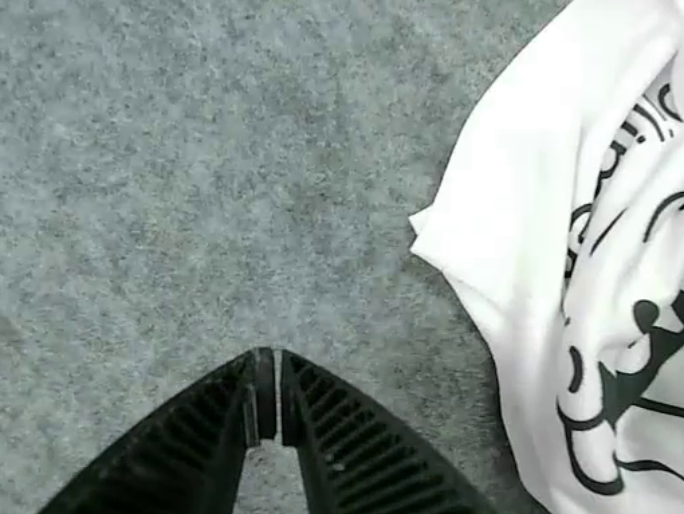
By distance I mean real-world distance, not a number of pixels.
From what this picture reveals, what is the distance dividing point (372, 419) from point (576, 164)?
0.402ft

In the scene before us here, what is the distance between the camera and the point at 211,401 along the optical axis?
109mm

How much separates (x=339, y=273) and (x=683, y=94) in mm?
116

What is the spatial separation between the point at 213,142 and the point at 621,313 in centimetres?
13.5

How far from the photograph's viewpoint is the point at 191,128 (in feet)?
0.658

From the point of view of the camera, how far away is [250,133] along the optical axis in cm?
20.0

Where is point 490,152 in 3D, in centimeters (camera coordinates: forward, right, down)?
(19.1, 4.5, -3.2)

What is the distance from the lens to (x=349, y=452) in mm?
95

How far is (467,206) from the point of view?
0.626 feet

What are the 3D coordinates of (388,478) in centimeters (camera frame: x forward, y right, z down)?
(8.9, 0.7, 3.2)

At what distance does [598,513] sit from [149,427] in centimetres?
14.7

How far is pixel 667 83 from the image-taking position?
19.3cm

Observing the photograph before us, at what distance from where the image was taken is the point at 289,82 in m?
0.199

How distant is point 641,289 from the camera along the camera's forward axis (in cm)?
18.4

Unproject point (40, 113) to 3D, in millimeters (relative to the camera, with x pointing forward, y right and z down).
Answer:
(202, -102, -49)

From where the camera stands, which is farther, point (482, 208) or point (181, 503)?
point (482, 208)

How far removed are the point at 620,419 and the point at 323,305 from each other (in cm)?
9.6

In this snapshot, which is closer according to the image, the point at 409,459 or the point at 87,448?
the point at 409,459

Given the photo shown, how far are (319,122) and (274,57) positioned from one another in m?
0.026

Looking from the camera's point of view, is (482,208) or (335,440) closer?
(335,440)

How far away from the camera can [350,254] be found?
0.202m
